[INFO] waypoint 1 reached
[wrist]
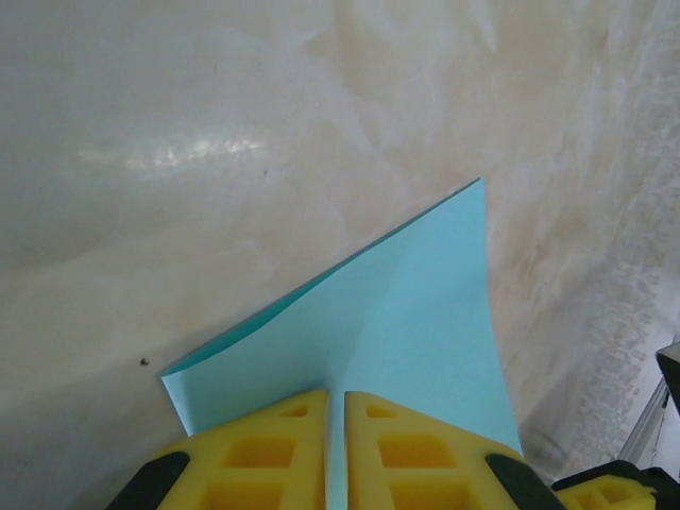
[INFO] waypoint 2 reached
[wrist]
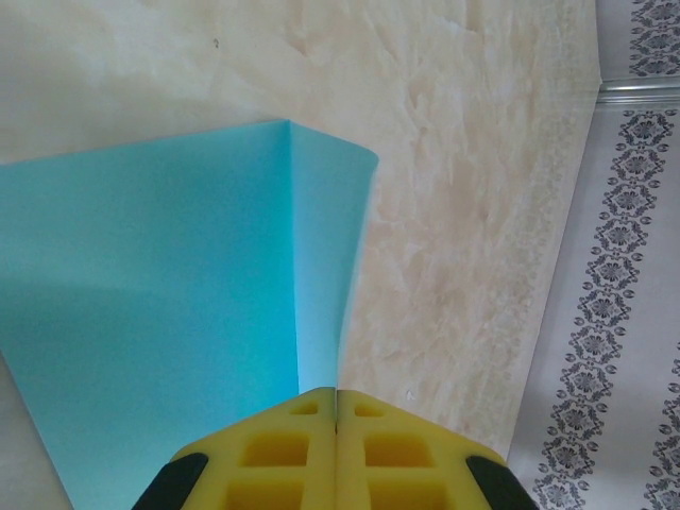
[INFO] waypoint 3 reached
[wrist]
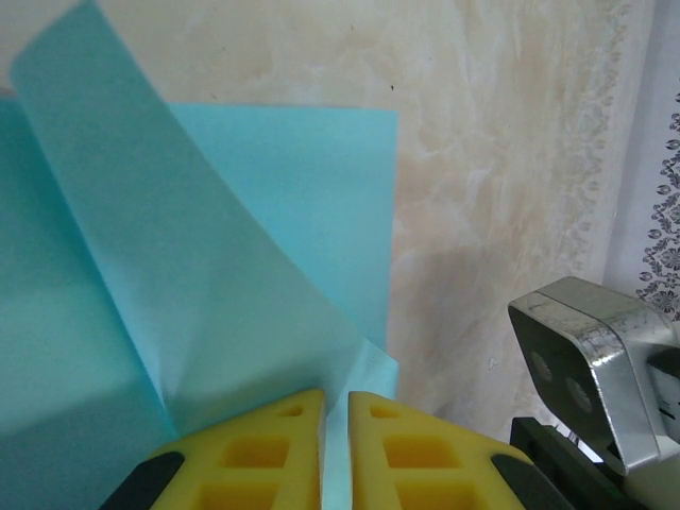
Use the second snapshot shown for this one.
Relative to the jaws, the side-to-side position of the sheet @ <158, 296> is 2.0 in left.
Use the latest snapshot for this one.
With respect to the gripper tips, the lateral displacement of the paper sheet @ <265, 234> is 0.5 in left.
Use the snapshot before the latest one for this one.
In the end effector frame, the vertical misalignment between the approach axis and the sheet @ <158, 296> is 0.4 in up.
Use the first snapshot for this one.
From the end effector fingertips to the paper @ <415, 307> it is 1.3 in.
